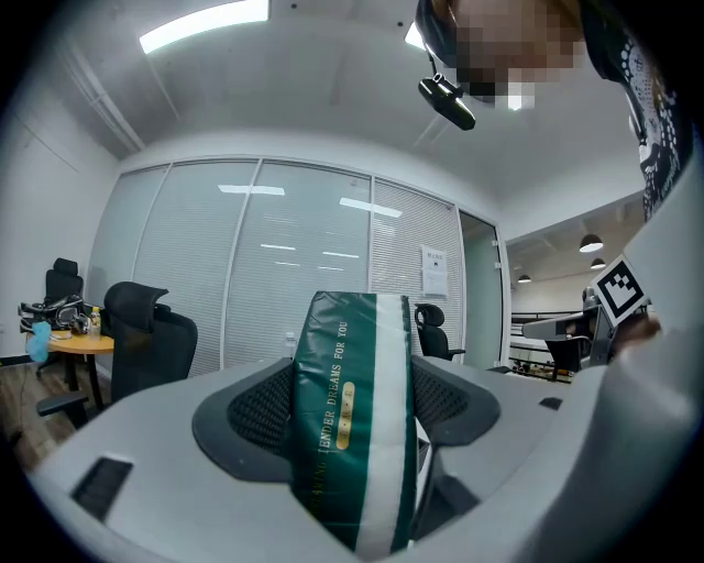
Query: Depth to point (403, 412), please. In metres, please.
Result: 0.067 m.
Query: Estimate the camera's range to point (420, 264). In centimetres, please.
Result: 146.8 cm.
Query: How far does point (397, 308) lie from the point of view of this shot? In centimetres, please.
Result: 10.3 cm.
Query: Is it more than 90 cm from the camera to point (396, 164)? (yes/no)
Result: Yes.
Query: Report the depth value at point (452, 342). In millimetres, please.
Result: 1453 mm.
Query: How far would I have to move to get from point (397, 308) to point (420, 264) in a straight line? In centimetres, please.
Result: 151.5 cm.
